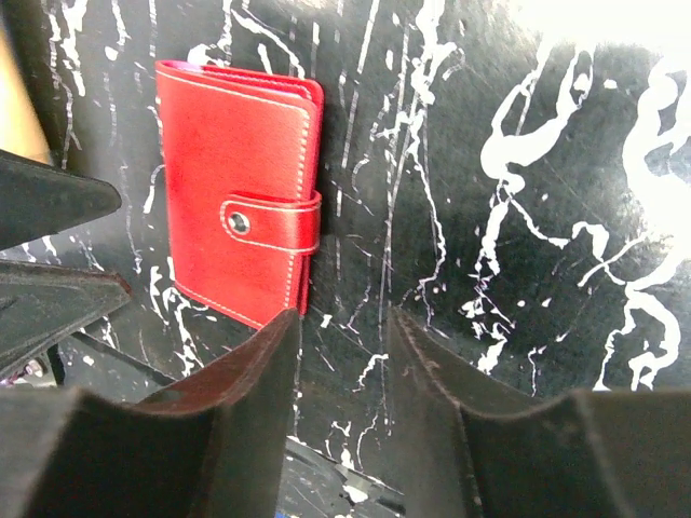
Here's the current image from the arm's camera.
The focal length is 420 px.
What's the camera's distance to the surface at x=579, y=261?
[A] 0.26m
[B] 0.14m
[B]
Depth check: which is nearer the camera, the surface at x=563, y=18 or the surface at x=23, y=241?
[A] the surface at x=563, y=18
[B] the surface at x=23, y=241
[A]
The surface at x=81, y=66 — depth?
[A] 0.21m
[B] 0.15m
[A]
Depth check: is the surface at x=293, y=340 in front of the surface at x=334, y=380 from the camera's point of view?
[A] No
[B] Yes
[B]
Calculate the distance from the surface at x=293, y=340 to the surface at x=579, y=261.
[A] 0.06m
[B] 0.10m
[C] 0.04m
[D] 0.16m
[B]
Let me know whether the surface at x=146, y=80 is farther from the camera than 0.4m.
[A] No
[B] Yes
[A]
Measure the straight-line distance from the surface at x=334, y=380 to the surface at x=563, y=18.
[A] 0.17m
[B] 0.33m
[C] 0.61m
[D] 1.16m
[A]
